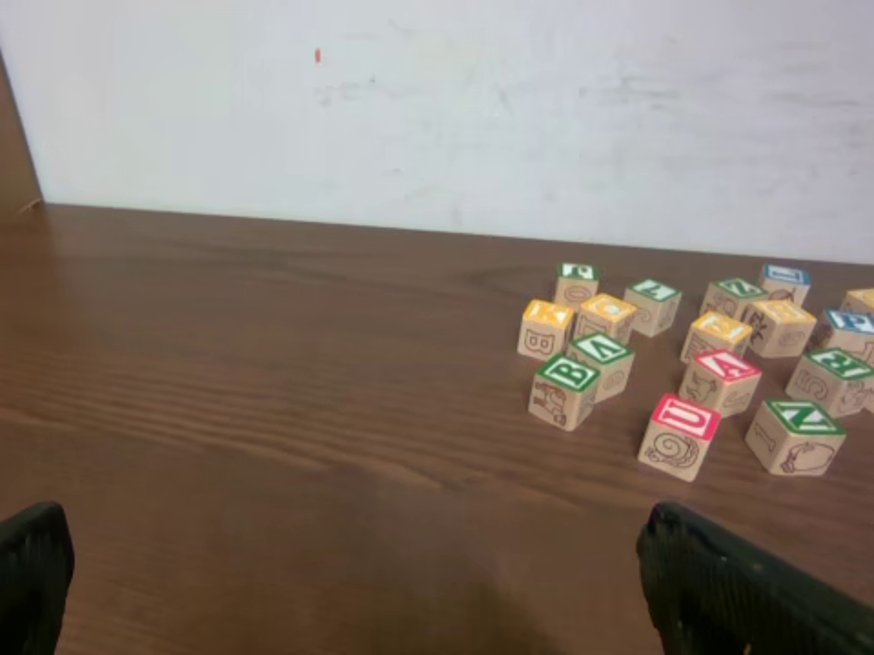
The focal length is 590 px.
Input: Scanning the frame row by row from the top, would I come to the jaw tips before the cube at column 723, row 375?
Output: No.
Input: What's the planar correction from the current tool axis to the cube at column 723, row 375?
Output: Right 223 millimetres / down 108 millimetres.
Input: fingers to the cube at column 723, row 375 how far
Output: 340 millimetres.
